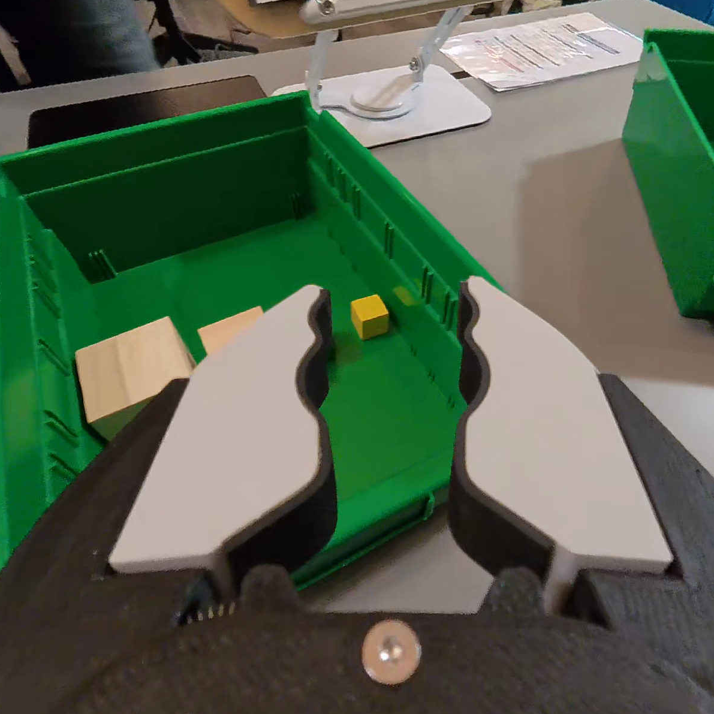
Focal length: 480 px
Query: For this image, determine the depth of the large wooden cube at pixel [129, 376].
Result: 26.7cm
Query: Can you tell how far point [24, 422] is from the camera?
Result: 21.3cm
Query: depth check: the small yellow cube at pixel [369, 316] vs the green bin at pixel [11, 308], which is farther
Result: the small yellow cube
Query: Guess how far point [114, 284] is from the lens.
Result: 38.5cm
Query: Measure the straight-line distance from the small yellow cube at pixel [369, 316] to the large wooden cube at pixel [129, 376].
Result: 14.4cm
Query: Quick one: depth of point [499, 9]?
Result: 254.3cm
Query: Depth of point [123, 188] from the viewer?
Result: 34.8cm
